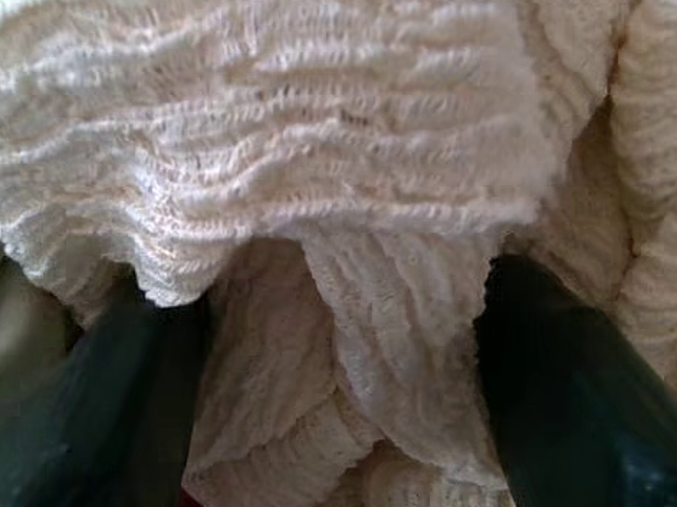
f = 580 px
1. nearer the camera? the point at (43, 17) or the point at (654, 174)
point at (43, 17)
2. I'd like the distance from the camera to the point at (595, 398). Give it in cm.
6.4
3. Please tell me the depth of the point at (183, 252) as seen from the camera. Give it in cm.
6.4
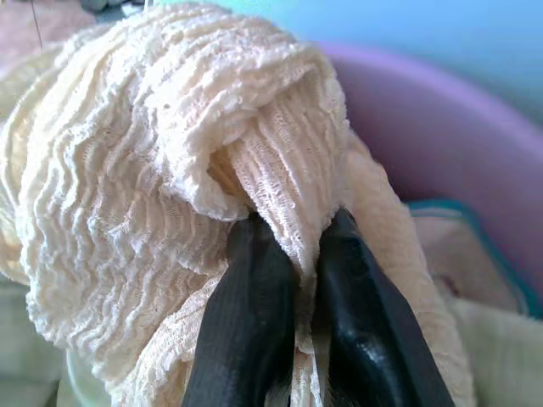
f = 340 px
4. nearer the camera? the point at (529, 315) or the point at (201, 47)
point at (201, 47)
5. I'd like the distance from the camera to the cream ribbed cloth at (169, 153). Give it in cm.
7.3
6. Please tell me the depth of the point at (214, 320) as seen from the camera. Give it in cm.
6.1
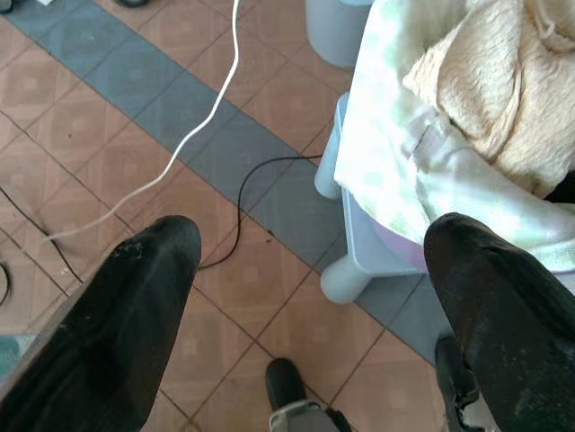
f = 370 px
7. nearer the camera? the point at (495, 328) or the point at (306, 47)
point at (495, 328)
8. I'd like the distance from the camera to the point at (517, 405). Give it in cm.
6.5
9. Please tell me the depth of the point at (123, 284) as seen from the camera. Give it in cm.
6.3
